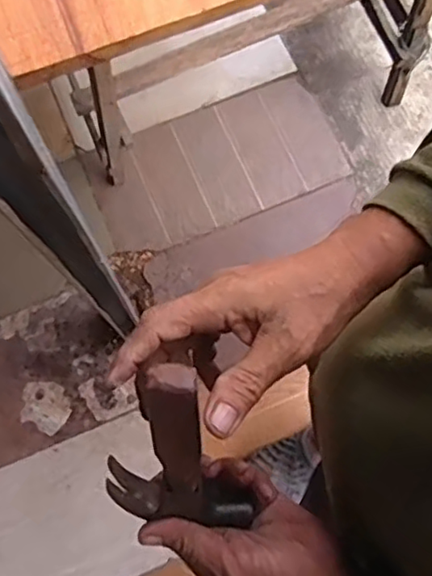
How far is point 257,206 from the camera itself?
1.495 meters

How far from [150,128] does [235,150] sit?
0.715 ft

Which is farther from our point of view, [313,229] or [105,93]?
[313,229]

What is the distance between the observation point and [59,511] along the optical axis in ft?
4.426

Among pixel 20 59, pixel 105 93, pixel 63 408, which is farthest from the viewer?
pixel 63 408

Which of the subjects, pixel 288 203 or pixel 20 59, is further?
pixel 288 203

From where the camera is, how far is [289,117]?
60.71 inches

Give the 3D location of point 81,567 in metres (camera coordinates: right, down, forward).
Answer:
(-0.281, 0.570, 1.336)

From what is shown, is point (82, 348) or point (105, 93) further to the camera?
point (82, 348)

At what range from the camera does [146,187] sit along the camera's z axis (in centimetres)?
147.9

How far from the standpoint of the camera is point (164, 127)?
150.3 centimetres

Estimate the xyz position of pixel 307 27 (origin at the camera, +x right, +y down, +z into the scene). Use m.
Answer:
(0.238, -0.678, 1.565)

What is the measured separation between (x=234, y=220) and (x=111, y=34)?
0.951m

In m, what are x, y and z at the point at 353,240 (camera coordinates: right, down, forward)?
(0.086, -0.031, 0.398)

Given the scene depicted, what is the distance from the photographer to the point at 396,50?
1418mm

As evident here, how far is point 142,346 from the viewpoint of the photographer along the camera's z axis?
0.375 metres

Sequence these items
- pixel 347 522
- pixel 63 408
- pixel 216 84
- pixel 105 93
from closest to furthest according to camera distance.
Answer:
pixel 347 522 < pixel 105 93 < pixel 63 408 < pixel 216 84

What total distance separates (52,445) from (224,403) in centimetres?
110.3

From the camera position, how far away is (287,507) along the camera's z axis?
495 millimetres

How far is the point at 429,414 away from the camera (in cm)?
32.9

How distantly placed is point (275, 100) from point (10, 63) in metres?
1.093

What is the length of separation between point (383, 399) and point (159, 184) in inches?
46.20

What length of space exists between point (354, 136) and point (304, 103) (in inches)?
5.85
